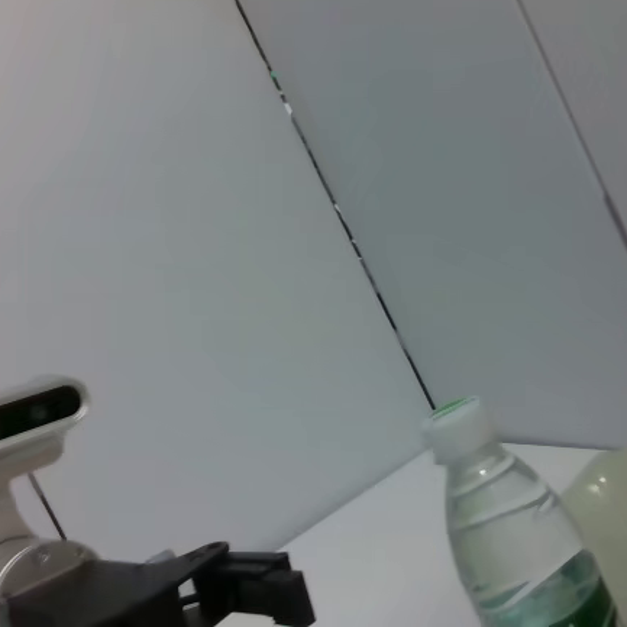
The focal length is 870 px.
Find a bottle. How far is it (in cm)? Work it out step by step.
Pixel: (514, 532)
Edge pixels: (452, 550), (560, 502)
Span in the image = √((560 − 452)² + (550 − 502)²) = 118 px
Actual span ≈ 5.4 cm
Depth = focal length × actual span / span in the image = 870 × 5.4 / 118 = 39.8 cm
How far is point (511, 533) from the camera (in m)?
0.386
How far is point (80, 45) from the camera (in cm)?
89.2
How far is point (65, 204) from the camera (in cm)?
87.1
